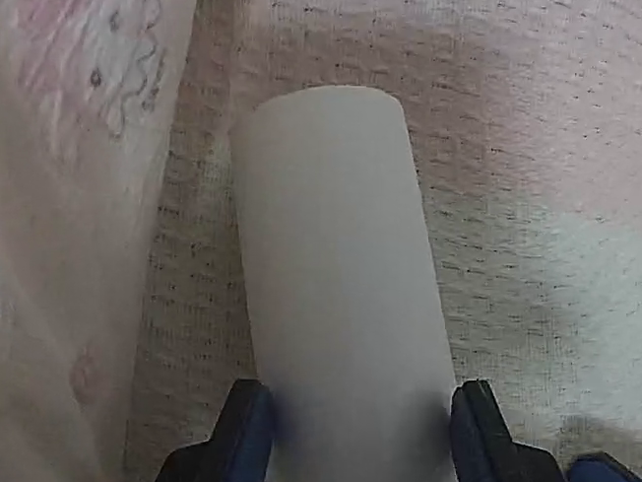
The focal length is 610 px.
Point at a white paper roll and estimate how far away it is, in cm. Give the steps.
Pixel: (335, 248)
Edge pixels: (251, 328), (440, 300)
Apparent size = √((440 - 251)² + (328 - 300)²) = 191 px
True size ≈ 4.2 cm
Distance from the camera = focal length · true size / apparent size = 610 · 4.2 / 191 = 13.4 cm
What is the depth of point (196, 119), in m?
0.157
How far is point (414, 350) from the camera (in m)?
0.125
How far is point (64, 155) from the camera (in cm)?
10.8
